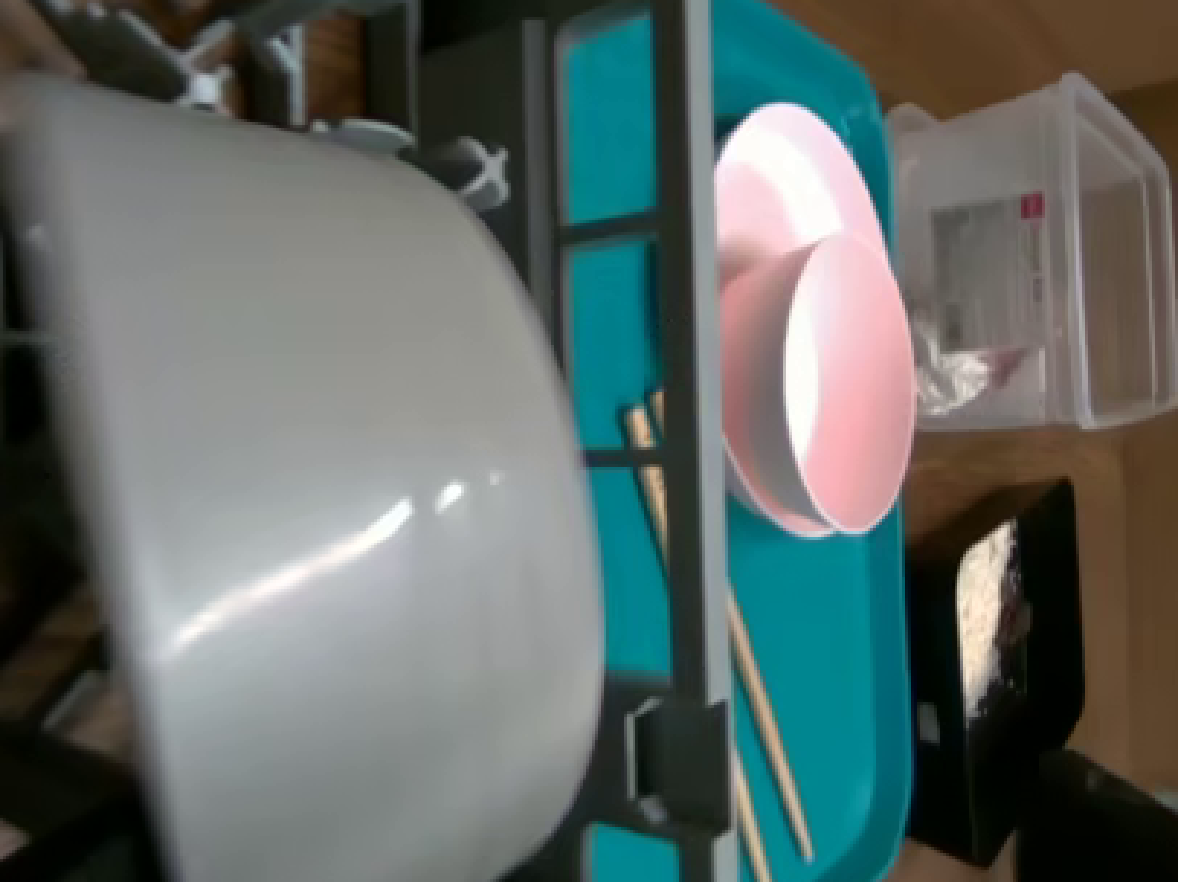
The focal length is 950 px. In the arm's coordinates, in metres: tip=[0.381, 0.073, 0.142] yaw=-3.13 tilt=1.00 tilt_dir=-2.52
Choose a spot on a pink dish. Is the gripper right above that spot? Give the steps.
Pink dish: at (848, 364)
Where the gripper would land: (43, 638)
Offset right in the picture ≈ 0.314 m
Offset up in the picture ≈ 0.091 m
Picture right, in the arm's axes = (cos(yaw), sin(yaw)) = (cos(-3.13), sin(-3.13)) = (-1.000, -0.012)
Picture up, in the arm's axes = (-sin(yaw), cos(yaw)) = (0.012, -1.000)
Move = offset right × picture right + offset up × picture up = 0.314 × (-1.000, -0.012) + 0.091 × (0.012, -1.000) = (-0.313, -0.095) m
New position = tip + move = (0.381, 0.073) + (-0.313, -0.095) = (0.068, -0.022) m
Length of the move = √((-0.313)² + (-0.095)²) = 0.327 m
Lined up (within 0.02 m)? 0.327 ≥ 0.02, so no
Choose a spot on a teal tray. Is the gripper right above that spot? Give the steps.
Teal tray: at (813, 584)
Where the gripper would land: (43, 638)
Offset right in the picture ≈ 0.332 m
Offset up in the picture ≈ -0.010 m, ignoring height (the point only appears above the landing spot because of the viewpoint)
Picture right, in the arm's axes = (cos(yaw), sin(yaw)) = (cos(-3.13), sin(-3.13)) = (-1.000, -0.012)
Picture up, in the arm's axes = (-sin(yaw), cos(yaw)) = (0.012, -1.000)
Move = offset right × picture right + offset up × picture up = 0.332 × (-1.000, -0.012) + (-0.010) × (0.012, -1.000) = (-0.332, 0.006) m
New position = tip + move = (0.381, 0.073) + (-0.332, 0.006) = (0.049, 0.079) m
Length of the move = √((-0.332)² + 0.006²) = 0.332 m
Lined up (within 0.02 m)? 0.332 ≥ 0.02, so no
